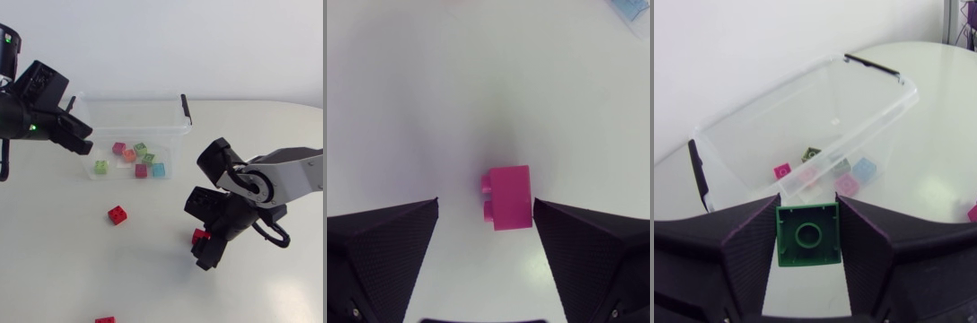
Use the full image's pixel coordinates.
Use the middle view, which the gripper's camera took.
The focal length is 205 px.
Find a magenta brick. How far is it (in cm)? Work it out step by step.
Pixel: (507, 197)
Endpoints: (503, 167), (509, 228)
Apparent span = √((509 - 503)² + (228 - 167)²) = 61 px
Real span ≈ 3.1 cm
Distance from the camera = focal length · real span / apparent span = 205 · 3.1 / 61 = 10.4 cm
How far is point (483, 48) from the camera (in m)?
0.14
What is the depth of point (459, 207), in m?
0.13
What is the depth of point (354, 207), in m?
0.12
